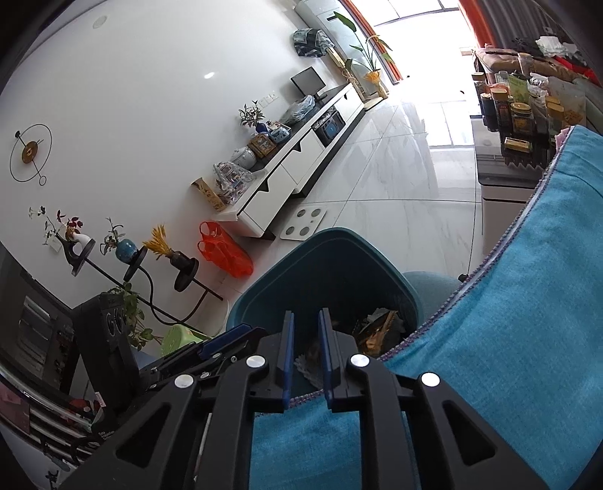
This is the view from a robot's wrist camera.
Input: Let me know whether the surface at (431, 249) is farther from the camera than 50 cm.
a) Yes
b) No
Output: a
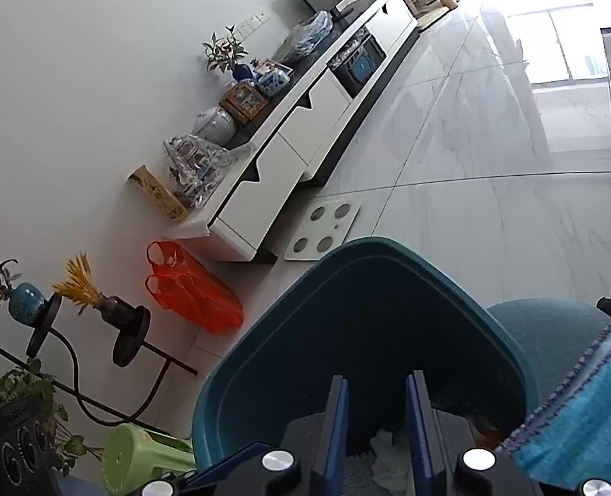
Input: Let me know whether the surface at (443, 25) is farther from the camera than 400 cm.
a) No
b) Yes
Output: a
